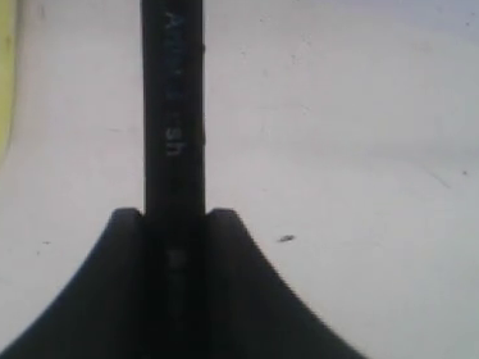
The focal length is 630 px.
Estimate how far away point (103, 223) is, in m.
0.21
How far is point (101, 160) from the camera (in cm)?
20.4
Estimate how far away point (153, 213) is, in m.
0.11
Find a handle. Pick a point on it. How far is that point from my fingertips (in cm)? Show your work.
Where the fingertips would meet: at (174, 255), depth ≈ 12.0 cm
Handle: at (172, 37), depth ≈ 10.7 cm
Forward = object depth - fingertip depth = 10.7 - 12.0 = -1.3 cm
Right of the fingertips ≈ -0.1 cm
Down from the fingertips ≈ -4.0 cm
Straight-line distance = sqrt(forward^2 + right^2 + down^2) = sqrt((-1.3)^2 + (-0.1)^2 + (-4.0)^2) = 4.2 cm
